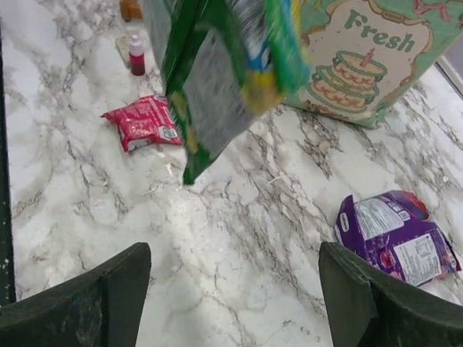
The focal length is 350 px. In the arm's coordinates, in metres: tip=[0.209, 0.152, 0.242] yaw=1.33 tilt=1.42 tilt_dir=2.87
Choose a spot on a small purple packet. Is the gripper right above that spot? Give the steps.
Small purple packet: pixel (388, 228)
Going straight down, the gripper lands at: (199, 342)
Gap right in the picture ≈ 0.201 m
Gap up in the picture ≈ 0.115 m
Picture right, in the arm's axes = (cos(yaw), sin(yaw)) = (cos(1.33), sin(1.33)) = (0.238, 0.971)
Picture up, in the arm's axes = (-sin(yaw), cos(yaw)) = (-0.971, 0.238)
Move = gap right × picture right + gap up × picture up = 0.201 × (0.238, 0.971) + 0.115 × (-0.971, 0.238) = (-0.064, 0.223) m
Target = tip + move = (0.209, 0.152) + (-0.064, 0.223) = (0.145, 0.375) m
Length of the move = √((-0.064)² + 0.223²) = 0.232 m
Lined up (within 0.02 m)? 0.232 ≥ 0.02, so no
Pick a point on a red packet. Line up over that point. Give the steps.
Red packet: pixel (145, 123)
Going straight down, the gripper lands at: (199, 342)
Gap right in the picture ≈ -0.083 m
Gap up in the picture ≈ 0.253 m
Picture right, in the arm's axes = (cos(yaw), sin(yaw)) = (cos(1.33), sin(1.33)) = (0.238, 0.971)
Picture up, in the arm's axes = (-sin(yaw), cos(yaw)) = (-0.971, 0.238)
Move = gap right × picture right + gap up × picture up = -0.083 × (0.238, 0.971) + 0.253 × (-0.971, 0.238) = (-0.265, -0.020) m
Target = tip + move = (0.209, 0.152) + (-0.265, -0.020) = (-0.056, 0.132) m
Length of the move = √((-0.265)² + (-0.020)²) = 0.266 m
Lined up to begin with (within 0.02 m)? 0.266 ≥ 0.02, so no
